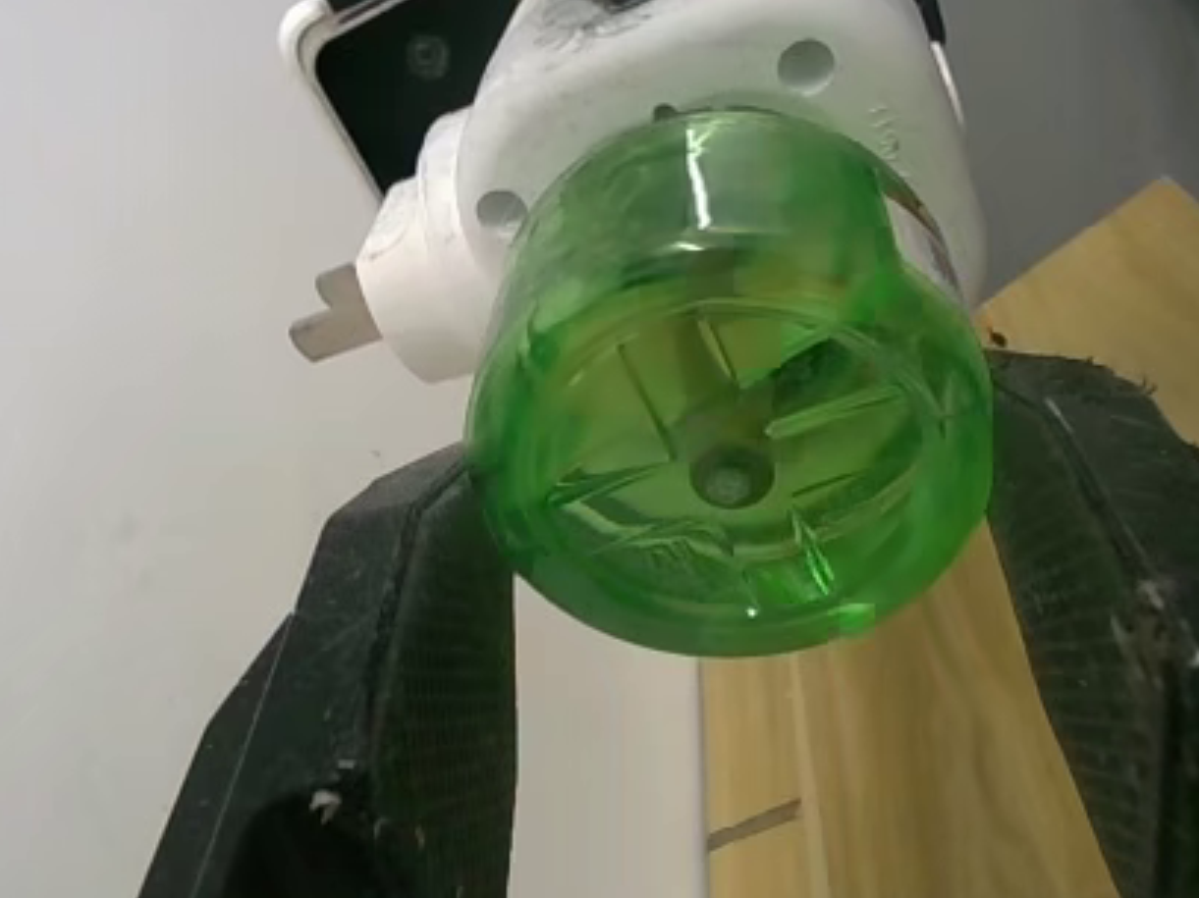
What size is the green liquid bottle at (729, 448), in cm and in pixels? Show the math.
Actual size ≈ 4.9 cm
Edges: (729, 113), (729, 655)
Apparent size = 655 - 113 = 542 px
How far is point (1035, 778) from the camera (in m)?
0.40
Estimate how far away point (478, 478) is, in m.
0.10
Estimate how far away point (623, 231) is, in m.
0.10
